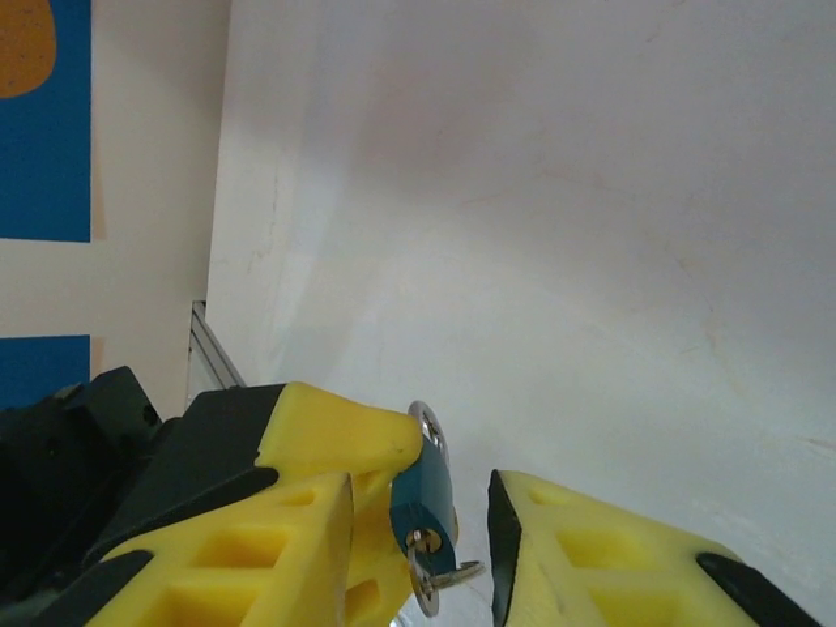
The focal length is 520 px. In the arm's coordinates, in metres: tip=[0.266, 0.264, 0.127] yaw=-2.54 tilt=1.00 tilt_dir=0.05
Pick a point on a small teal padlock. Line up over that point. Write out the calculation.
Small teal padlock: pixel (422, 515)
Spot straight below the gripper: (712, 418)
Offset right in the picture: about -0.012 m
Offset up in the picture: about -0.010 m
Picture right, in the arm's axes = (cos(yaw), sin(yaw)) = (cos(-2.54), sin(-2.54)) = (-0.824, -0.566)
Picture up, in the arm's axes = (-sin(yaw), cos(yaw)) = (0.566, -0.824)
Move = offset right * picture right + offset up * picture up = -0.012 * (-0.824, -0.566) + (-0.010) * (0.566, -0.824) = (0.004, 0.015) m
New position = tip + move = (0.266, 0.264) + (0.004, 0.015) = (0.270, 0.279) m
Distance to move = sqrt(0.004^2 + 0.015^2) = 0.016 m
Lined up before the move (within 0.02 m)? 0.016 < 0.02, so yes
